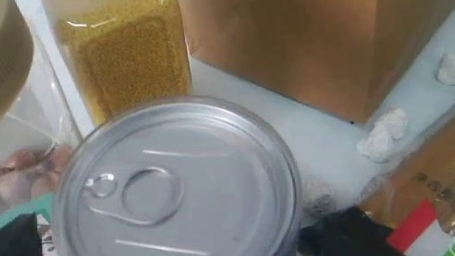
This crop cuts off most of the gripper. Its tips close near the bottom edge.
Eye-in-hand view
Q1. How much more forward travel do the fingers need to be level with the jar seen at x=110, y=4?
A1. That'd be 9.1 cm.

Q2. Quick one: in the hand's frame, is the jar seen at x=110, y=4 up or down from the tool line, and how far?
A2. It's 5.3 cm up in the gripper's frame.

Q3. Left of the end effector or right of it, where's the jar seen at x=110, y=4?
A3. Going by the photo, left.

